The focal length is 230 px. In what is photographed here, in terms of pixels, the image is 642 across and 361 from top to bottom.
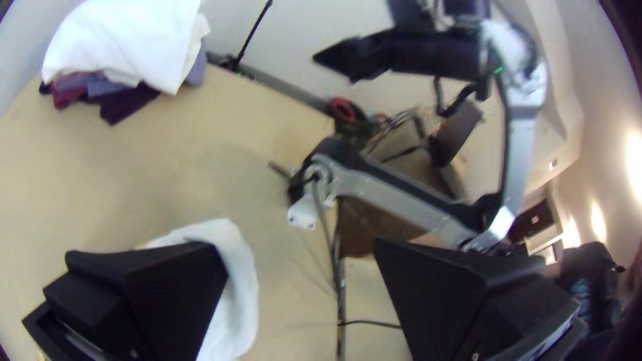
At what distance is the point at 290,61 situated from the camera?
5.878 ft

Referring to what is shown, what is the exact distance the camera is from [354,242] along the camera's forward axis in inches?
17.45

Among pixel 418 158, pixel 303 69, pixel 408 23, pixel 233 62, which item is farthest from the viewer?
pixel 303 69

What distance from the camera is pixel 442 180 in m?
0.72

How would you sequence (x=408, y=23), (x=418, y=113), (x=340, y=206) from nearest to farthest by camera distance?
(x=408, y=23) < (x=340, y=206) < (x=418, y=113)

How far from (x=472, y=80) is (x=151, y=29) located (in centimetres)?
44.9

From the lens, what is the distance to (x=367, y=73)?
0.22 m

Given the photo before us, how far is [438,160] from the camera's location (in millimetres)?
758

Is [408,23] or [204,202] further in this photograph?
[204,202]

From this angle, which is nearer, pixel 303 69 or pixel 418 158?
pixel 418 158

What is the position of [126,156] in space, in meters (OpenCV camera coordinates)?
(-0.270, -0.043, 0.273)

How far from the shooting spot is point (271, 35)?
1.55m

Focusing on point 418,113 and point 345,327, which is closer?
point 345,327

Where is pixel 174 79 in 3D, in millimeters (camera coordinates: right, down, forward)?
(-212, -173, 305)

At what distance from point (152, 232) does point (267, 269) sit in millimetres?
174

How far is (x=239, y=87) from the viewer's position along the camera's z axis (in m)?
0.46

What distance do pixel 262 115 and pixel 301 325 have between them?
1.319 feet

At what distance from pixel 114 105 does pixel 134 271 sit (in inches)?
15.36

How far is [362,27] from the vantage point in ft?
4.58

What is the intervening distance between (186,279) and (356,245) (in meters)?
0.41

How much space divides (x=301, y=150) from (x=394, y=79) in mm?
1829

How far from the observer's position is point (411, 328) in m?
0.07

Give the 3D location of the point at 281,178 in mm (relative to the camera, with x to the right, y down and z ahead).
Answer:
(-41, -11, 418)
